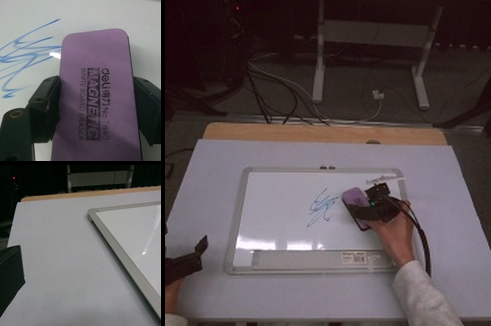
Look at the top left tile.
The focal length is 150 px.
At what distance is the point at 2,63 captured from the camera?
154mm

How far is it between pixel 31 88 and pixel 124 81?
8.8 cm

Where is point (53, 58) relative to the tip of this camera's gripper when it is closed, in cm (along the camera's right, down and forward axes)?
(-3.5, -2.8, 3.2)

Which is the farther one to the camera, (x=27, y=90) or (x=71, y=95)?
(x=27, y=90)

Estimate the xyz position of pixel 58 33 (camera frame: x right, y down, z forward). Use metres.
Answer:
(-0.024, -0.050, 0.155)

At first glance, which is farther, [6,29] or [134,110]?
[6,29]

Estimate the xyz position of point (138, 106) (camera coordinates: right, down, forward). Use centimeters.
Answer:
(3.2, 1.4, 8.1)

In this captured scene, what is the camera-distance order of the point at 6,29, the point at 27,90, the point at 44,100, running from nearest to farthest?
the point at 44,100, the point at 27,90, the point at 6,29

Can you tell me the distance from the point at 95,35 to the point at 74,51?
0.058 ft

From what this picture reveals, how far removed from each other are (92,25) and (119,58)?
77 mm

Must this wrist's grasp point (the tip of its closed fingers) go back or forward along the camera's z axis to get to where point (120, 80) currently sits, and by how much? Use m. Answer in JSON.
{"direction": "back", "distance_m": 0.028}

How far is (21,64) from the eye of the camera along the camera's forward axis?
14.8 centimetres

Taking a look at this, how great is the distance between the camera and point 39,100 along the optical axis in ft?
0.230

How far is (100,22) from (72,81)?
0.090 m

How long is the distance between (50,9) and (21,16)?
36 millimetres

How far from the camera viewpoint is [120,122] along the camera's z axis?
0.077 metres

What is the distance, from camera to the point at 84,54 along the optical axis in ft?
0.308

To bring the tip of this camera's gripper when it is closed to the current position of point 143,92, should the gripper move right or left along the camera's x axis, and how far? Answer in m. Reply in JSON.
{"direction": "right", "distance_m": 0.024}

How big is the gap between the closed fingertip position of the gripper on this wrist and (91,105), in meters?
0.031

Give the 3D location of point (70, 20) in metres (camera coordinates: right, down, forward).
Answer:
(-0.011, -0.066, 0.159)

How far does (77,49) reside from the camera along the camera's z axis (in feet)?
0.317

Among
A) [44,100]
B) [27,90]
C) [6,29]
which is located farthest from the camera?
[6,29]

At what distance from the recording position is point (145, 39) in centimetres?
13.4

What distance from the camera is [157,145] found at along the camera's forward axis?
8.9 cm

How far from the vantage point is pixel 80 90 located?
0.087 metres

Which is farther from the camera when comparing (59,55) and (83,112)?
(59,55)
